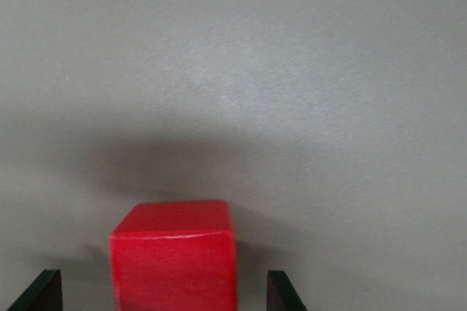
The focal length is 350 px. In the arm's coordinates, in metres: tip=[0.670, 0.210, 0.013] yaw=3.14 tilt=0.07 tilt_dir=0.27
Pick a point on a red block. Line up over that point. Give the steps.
Red block: pixel (174, 273)
Going straight down, the gripper lands at: (165, 278)
Gap right in the image ~ 0.008 m
Gap up in the image ~ 0.021 m
Image right, in the arm's axes = (cos(yaw), sin(yaw)) = (cos(3.14), sin(3.14)) = (-1.000, 0.002)
Image up, in the arm's axes = (-sin(yaw), cos(yaw)) = (-0.002, -1.000)
Move = gap right * image right + gap up * image up = 0.008 * (-1.000, 0.002) + 0.021 * (-0.002, -1.000) = (-0.008, -0.021) m
New position = tip + move = (0.670, 0.210) + (-0.008, -0.021) = (0.662, 0.189) m
Distance to move = sqrt((-0.008)**2 + (-0.021)**2) = 0.022 m
Already lined up (within 0.02 m)? 0.022 >= 0.02, so no
